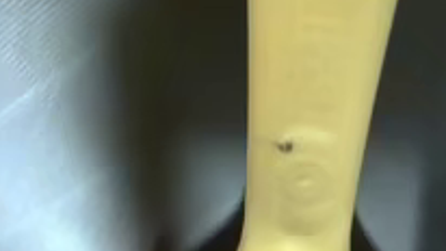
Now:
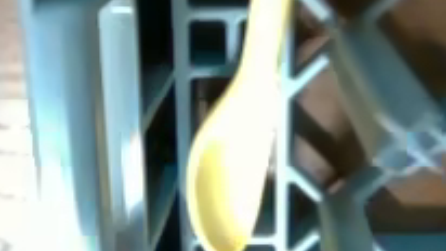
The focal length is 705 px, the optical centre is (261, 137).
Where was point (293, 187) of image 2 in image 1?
out of view
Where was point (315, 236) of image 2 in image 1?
out of view
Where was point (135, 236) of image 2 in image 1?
out of view
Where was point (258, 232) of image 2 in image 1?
out of view
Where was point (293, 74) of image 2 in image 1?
out of view
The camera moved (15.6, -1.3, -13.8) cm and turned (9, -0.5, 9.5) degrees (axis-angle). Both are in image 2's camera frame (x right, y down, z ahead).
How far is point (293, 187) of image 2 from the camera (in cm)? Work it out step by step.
In image 1: out of view, so can't triangulate
Depth by eye: about 20.7 cm
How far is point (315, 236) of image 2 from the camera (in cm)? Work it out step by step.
In image 1: out of view, so can't triangulate
Depth by eye: about 20.8 cm
